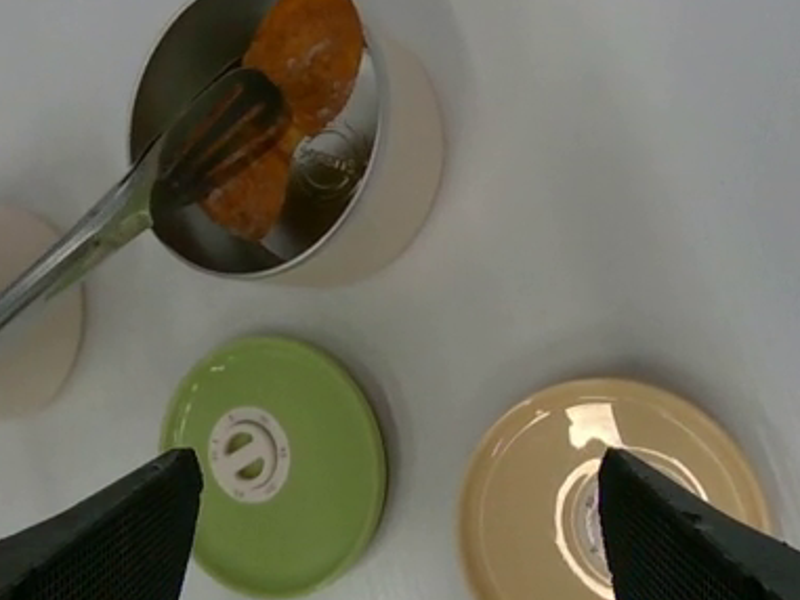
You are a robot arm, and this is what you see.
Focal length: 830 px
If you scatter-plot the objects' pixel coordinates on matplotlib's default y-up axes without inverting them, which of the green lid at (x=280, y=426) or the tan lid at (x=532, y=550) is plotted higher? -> The tan lid
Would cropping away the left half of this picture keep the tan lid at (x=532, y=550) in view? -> Yes
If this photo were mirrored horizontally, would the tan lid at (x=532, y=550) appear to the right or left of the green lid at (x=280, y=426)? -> Left
